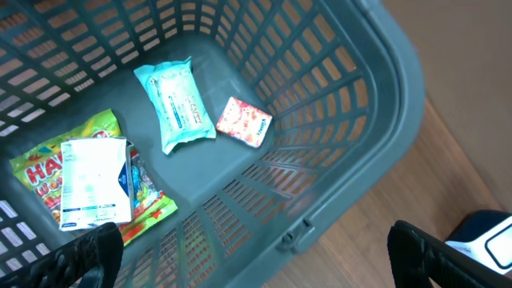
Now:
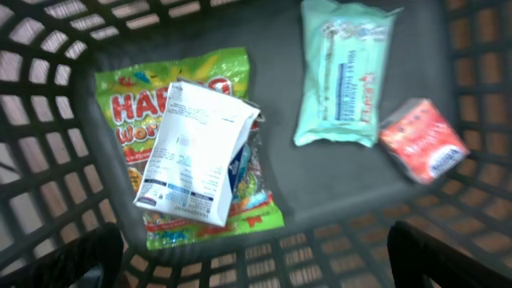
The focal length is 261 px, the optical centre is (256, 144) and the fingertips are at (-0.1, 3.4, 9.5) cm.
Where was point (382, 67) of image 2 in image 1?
[195, 89]
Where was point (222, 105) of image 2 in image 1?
[101, 144]
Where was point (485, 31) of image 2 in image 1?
[238, 53]
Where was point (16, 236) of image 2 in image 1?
out of view
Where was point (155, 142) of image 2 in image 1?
[63, 184]
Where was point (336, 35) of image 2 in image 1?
[159, 81]
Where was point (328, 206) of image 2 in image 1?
[208, 186]
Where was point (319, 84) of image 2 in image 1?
[160, 111]
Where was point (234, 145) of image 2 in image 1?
[119, 166]
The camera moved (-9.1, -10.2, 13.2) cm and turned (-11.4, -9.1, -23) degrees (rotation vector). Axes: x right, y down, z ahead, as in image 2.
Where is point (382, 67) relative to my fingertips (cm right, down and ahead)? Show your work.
Same point in image 1: (195, 89)
Lens distortion: small
Without the rotation = (195, 89) rotated by (11.4, 9.1, 23) degrees = (272, 22)
Disparity in x = 272 - 382 = -110 px
Pixels from centre = 272 - 256 = 16 px
Depth = (focal length * move right - pixels from centre * move ahead) / disparity = (261 * (-9.1) - 16 * 13.2) / (-110) = (-2375.1 - 211.2) / (-110) = -2586.3 / (-110) = 23.5 cm
Right of the camera = (x - centre x) * depth / focal length = (382 - 256) * 23.5 / 261 = 11.3 cm
Down from the camera = (y - centre y) * depth / focal length = (67 - 144) * 23.5 / 261 = -6.9 cm
Offset = (right, down, depth) - fingertips = (11.3, -6.9, 23.5) - (-0.1, 3.4, 9.5) = (11.4, -10.3, 14.0) cm
If I closed now, would that point be between the fingertips? no
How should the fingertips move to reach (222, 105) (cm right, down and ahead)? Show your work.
Same point in image 1: (101, 144)
Lens distortion: small
Without the rotation = (101, 144) rotated by (11.4, 9.1, 23) degrees = (168, 43)
Disparity in y = 43 - 105 = -62 px
Pixels from centre = 43 - 144 = -101 px
Depth = (focal length * move down - pixels from centre * move ahead) / disparity = (261 * (-10.2) - (-101) * 13.2) / (-62) = (-2662.2 - (-1333.2)) / (-62) = -1329 / (-62) = 21.4 cm
Right of the camera = (x - centre x) * depth / focal length = (222 - 256) * 21.4 / 261 = -2.8 cm
Down from the camera = (y - centre y) * depth / focal length = (105 - 144) * 21.4 / 261 = -3.2 cm
Offset = (right, down, depth) - fingertips = (-2.8, -3.2, 21.4) - (-0.1, 3.4, 9.5) = (-2.7, -6.6, 11.9) cm
If I closed now, would that point be between the fingertips? no
